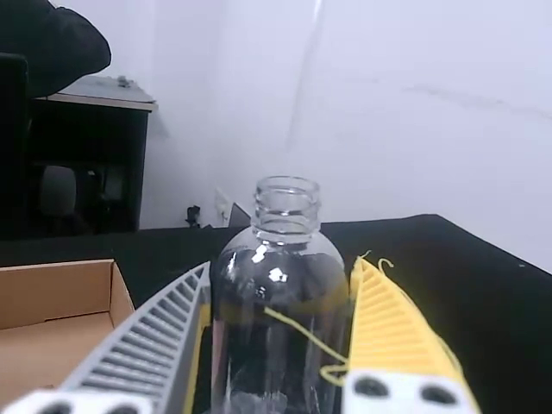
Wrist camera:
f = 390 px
Input: Which is the far one, pixel <302, 354> or pixel <193, 232>?
Output: pixel <193, 232>
Input: What is the depth value of pixel <493, 231>?
Output: 0.681 m
Input: Camera-to-pixel <200, 51> range?
Output: 1.558 m
